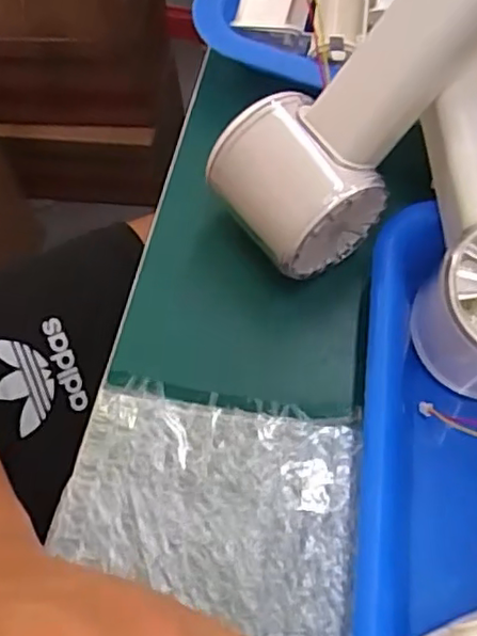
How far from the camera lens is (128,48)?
2.946 ft

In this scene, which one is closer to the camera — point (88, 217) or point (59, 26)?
point (59, 26)

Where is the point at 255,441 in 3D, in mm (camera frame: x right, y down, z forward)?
(7, 48, 267)

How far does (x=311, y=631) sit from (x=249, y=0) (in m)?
0.28

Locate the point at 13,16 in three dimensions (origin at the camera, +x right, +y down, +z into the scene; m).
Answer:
(-0.285, -0.382, 0.842)

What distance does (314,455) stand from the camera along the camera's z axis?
266mm

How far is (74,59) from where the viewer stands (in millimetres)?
911

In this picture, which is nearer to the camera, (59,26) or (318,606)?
(318,606)

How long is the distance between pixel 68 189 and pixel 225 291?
90.4 centimetres

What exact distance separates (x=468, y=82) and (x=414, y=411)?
0.425ft

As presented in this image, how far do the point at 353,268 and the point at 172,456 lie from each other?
0.367 ft

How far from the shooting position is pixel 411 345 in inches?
10.73

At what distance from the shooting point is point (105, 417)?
27.7 cm

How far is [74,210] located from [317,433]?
39.37 inches

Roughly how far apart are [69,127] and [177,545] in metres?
0.89

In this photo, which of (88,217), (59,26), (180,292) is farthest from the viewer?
(88,217)

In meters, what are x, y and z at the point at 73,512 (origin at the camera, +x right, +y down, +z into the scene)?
(-0.062, 0.073, 0.261)

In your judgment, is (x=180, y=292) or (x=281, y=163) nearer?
(x=281, y=163)

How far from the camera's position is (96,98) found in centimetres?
97.5

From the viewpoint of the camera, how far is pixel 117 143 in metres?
1.04

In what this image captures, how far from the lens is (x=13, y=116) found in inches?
39.47

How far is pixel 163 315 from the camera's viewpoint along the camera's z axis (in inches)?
11.82

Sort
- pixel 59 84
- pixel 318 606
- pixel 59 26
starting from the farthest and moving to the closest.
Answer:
pixel 59 84 > pixel 59 26 > pixel 318 606
